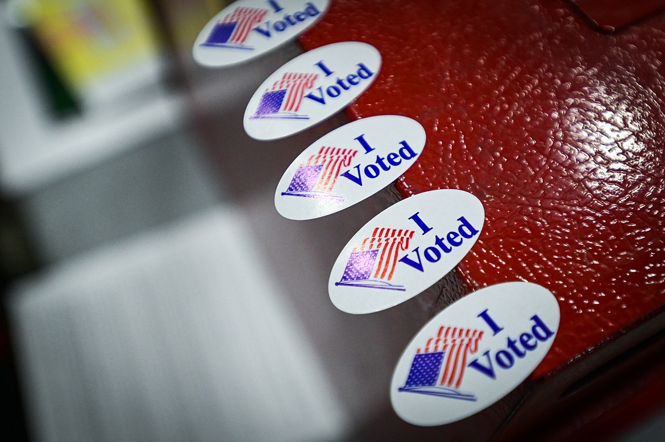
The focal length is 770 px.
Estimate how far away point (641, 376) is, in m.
0.259
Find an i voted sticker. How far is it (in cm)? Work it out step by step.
Location: (474, 353)
Opposite edges: (395, 411), (552, 296)
Apparent span = √((552 - 395)² + (411 - 296)²) = 195 px
True span ≈ 4.8 cm
Distance from the camera = focal length · true span / apparent span = 770 · 4.8 / 195 = 19.0 cm
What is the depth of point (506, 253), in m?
0.191
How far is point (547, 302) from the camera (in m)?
0.187
